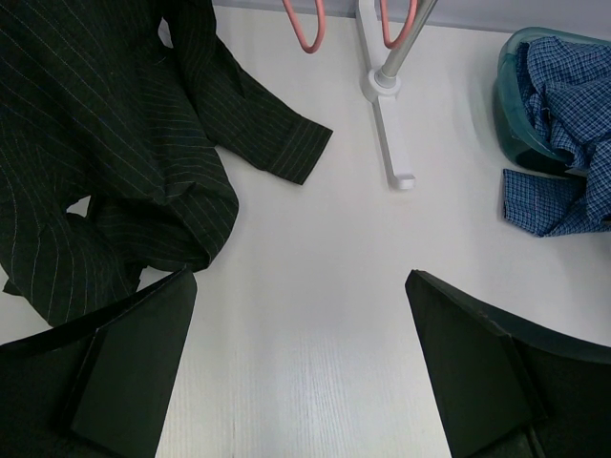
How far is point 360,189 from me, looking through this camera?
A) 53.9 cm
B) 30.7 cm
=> A
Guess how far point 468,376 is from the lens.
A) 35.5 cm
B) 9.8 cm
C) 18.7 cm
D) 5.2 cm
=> B
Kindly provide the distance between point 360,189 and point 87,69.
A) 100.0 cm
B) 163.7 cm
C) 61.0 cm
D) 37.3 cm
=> D
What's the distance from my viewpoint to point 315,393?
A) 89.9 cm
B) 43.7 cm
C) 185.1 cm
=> B
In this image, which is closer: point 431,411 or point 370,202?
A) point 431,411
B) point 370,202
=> A
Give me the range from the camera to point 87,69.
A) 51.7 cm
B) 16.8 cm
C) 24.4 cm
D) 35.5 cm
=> C
